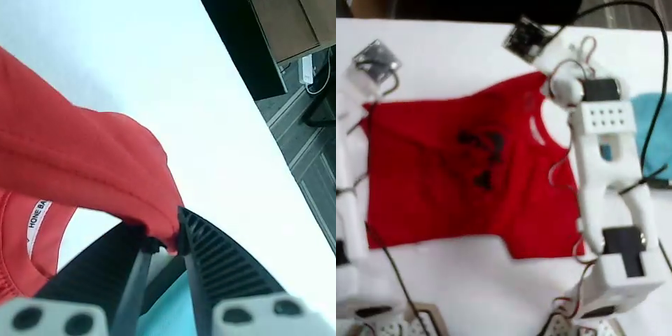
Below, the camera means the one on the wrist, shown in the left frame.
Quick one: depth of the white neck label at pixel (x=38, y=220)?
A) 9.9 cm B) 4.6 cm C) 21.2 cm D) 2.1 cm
C)
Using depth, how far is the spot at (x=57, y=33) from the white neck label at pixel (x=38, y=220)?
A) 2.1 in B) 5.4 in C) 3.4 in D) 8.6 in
B)
